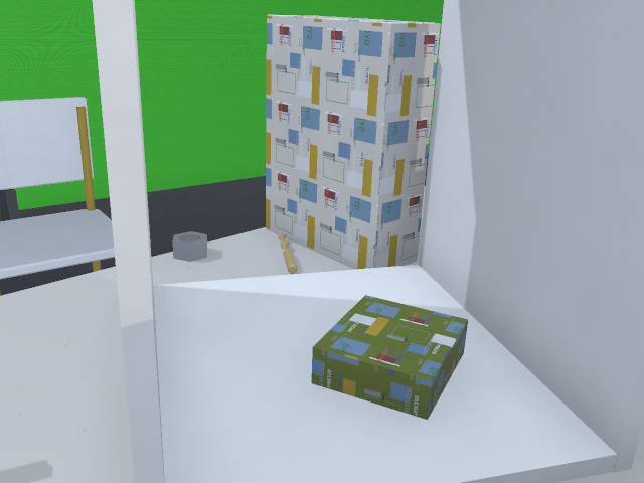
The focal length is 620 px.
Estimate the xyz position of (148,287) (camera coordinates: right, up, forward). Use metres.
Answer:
(-0.065, -0.017, 0.234)

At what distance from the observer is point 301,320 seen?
1.542 ft

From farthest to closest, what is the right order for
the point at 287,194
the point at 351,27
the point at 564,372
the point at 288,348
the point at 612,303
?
the point at 287,194 → the point at 351,27 → the point at 288,348 → the point at 564,372 → the point at 612,303

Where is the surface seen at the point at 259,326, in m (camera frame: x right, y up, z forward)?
(-0.046, -0.062, 0.459)

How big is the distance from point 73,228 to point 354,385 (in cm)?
183.8

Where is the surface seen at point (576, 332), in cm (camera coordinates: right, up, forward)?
(14.9, -5.4, 36.7)

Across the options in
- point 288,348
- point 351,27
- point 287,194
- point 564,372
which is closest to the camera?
point 564,372

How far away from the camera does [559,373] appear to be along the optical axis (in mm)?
385

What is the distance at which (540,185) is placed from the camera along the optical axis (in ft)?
1.284

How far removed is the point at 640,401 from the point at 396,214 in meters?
0.287

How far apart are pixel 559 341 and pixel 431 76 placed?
10.69 inches

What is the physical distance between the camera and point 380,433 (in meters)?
0.350

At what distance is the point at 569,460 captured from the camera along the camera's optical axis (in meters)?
0.334

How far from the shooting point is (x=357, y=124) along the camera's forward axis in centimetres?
55.1

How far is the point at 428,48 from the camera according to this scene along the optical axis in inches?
21.19

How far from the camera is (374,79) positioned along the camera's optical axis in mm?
525

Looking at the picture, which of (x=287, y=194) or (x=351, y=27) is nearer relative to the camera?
(x=351, y=27)

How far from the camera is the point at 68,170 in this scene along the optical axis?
6.940 ft

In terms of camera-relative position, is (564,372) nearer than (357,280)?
Yes

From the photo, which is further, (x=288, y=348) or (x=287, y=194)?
(x=287, y=194)

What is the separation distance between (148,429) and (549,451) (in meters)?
0.216

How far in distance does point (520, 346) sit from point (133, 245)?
292mm

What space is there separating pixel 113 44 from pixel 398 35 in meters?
0.350
